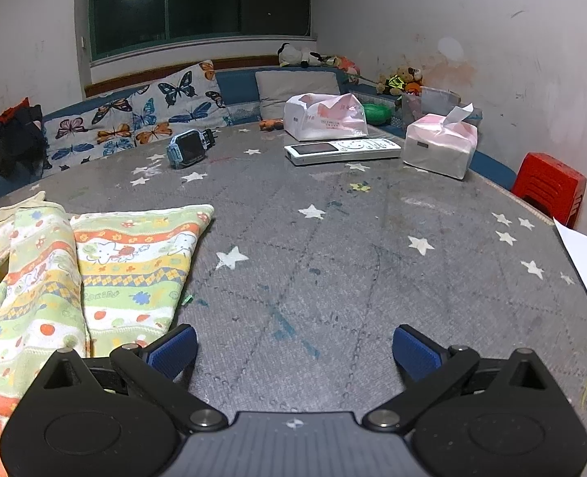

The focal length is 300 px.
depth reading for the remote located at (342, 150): 37 centimetres.
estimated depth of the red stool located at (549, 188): 88 centimetres.
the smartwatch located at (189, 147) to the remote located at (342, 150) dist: 19 centimetres.
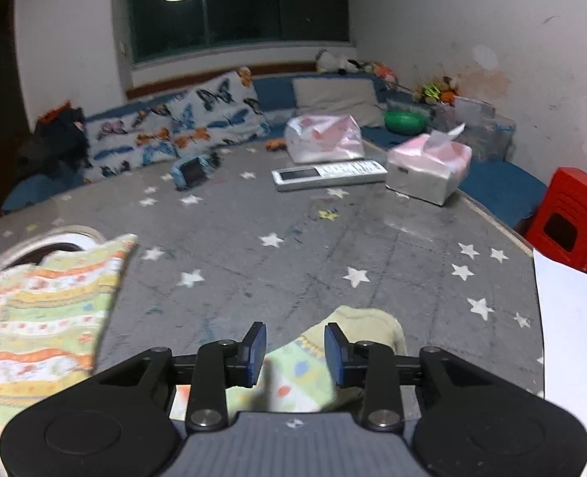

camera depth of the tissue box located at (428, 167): 34 centimetres.
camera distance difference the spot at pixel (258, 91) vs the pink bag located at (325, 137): 138 centimetres.
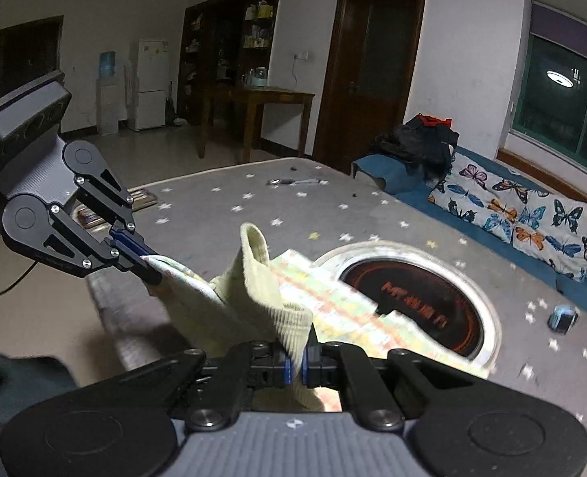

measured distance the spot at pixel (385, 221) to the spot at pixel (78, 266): 59 centimetres.
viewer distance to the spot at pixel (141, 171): 254 centimetres.
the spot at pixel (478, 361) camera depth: 32 centimetres.
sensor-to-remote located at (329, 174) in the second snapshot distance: 40 centimetres.
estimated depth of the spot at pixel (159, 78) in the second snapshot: 207 centimetres.
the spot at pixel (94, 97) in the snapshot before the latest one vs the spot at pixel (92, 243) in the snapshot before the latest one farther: The spot at pixel (94, 97) in the snapshot before the latest one.
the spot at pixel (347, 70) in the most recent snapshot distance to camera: 249 centimetres.
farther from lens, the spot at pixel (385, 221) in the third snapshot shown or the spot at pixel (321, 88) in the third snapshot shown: The spot at pixel (321, 88) in the third snapshot shown.
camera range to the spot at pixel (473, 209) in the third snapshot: 163 centimetres.
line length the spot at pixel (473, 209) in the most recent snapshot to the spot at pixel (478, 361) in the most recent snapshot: 160 centimetres.
